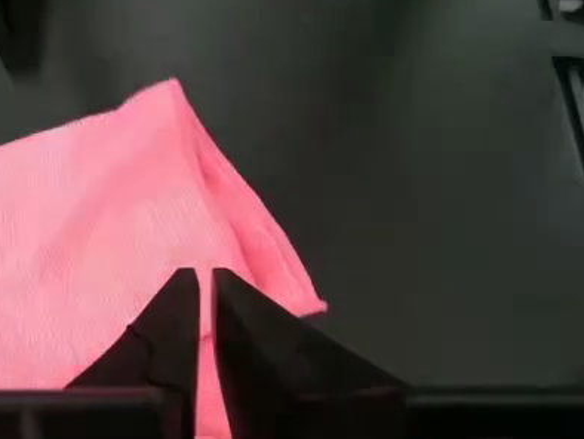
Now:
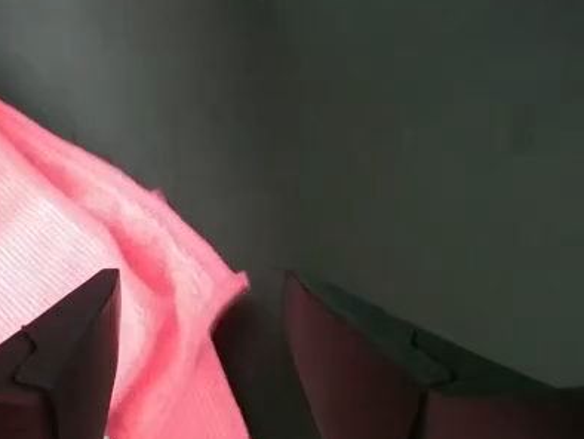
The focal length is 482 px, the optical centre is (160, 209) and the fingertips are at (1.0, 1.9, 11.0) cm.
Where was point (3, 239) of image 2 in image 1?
[158, 195]
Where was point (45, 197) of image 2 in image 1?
[195, 182]
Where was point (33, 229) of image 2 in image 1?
[181, 200]
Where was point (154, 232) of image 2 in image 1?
[269, 246]
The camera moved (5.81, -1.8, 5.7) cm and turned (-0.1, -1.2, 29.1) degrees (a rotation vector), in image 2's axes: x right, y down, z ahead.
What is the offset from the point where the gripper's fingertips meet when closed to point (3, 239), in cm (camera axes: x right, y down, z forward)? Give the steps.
Match in image 1: (158, 195)
Lens distortion: small
Without the rotation = (158, 195) rotated by (0.1, 1.2, -29.1) degrees = (161, 194)
Shift in x = 161 − 3 = 158 px
Pixels from centre = 161 − 160 = 1 px
Depth = (focal length × move right − pixels from centre × move ahead) ÷ shift = (482 × 5.81 − 1 × 5.7) ÷ 158 = (2800.42 − 5.7) ÷ 158 = 2794.72 ÷ 158 = 17.7 cm
Right of the camera = (x − centre x) × depth ÷ focal length = (3 − 160) × 17.7 ÷ 482 = -5.8 cm
Down from the camera = (y − centre y) × depth ÷ focal length = (239 − 209) × 17.7 ÷ 482 = 1.1 cm
Offset = (right, down, depth) − fingertips = (-5.8, 1.1, 17.7) − (1.0, 1.9, 11.0) = (-6.8, -0.8, 6.7) cm
Is that point where the fingertips would close? no
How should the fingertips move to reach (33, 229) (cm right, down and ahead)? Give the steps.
Match in image 1: (181, 200)
Lens distortion: small
Without the rotation = (181, 200) rotated by (0.1, 1.2, -29.1) degrees = (183, 188)
Shift in x = 183 − 33 = 150 px
Pixels from centre = 183 − 160 = 23 px
Depth = (focal length × move right − pixels from centre × move ahead) ÷ shift = (482 × 5.81 − 23 × 5.7) ÷ 150 = (2800.42 − 131.1) ÷ 150 = 2669.32 ÷ 150 = 17.8 cm
Right of the camera = (x − centre x) × depth ÷ focal length = (33 − 160) × 17.8 ÷ 482 = -4.7 cm
Down from the camera = (y − centre y) × depth ÷ focal length = (229 − 209) × 17.8 ÷ 482 = 0.7 cm
Offset = (right, down, depth) − fingertips = (-4.7, 0.7, 17.8) − (1.0, 1.9, 11.0) = (-5.7, -1.2, 6.8) cm
Is that point where the fingertips would close? no
